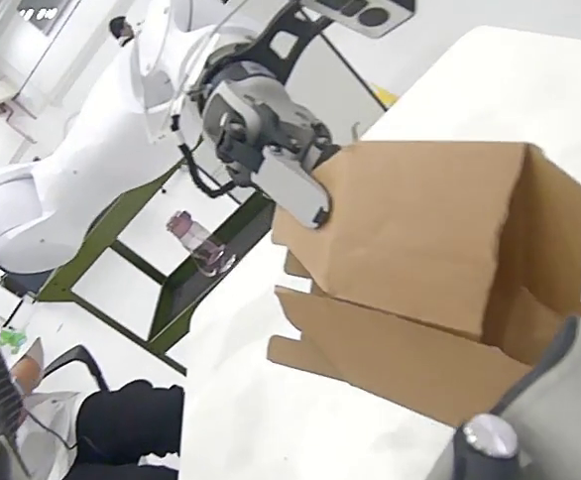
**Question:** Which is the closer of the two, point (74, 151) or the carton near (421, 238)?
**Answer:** The carton near (421, 238)

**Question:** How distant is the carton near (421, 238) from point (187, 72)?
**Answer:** 23.0 centimetres

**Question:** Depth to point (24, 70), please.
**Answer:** 630.6 centimetres

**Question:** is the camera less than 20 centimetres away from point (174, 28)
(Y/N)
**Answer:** N

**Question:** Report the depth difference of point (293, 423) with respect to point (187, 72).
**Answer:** 7.1 centimetres

